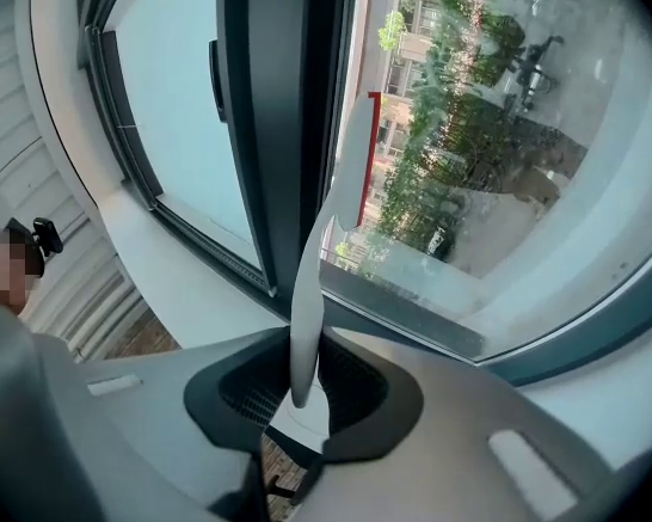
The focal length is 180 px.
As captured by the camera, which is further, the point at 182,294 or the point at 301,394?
the point at 182,294

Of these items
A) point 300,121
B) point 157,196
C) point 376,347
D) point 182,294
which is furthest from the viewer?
point 157,196

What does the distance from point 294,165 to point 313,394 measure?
20.57 inches

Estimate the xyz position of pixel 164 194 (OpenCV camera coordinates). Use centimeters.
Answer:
(-79.6, -31.3, 65.1)

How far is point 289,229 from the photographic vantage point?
11.27 inches

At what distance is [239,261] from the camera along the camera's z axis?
0.521 m

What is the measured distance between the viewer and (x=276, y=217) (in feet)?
0.919

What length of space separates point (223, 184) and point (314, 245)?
0.421 metres

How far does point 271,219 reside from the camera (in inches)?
11.38

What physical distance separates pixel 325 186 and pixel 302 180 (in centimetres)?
6.8

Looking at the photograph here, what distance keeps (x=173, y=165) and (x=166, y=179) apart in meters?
0.185

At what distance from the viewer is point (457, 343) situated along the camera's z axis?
0.443 metres

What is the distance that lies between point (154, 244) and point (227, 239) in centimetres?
41.1

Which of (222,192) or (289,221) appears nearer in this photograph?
(289,221)

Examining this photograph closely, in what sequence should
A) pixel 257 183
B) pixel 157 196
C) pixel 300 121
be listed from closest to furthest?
pixel 300 121 → pixel 257 183 → pixel 157 196

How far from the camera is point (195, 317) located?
47.5 centimetres

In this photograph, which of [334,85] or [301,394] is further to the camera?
[334,85]

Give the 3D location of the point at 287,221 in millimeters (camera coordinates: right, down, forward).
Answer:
(-61, -62, 275)

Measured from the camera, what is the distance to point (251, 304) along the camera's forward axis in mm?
540

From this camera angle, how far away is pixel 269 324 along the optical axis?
1.689 feet

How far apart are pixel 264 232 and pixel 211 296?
375mm

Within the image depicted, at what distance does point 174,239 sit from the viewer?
2.033 ft

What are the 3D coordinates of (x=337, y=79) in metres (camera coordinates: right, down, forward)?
(0.017, -0.212, 0.151)
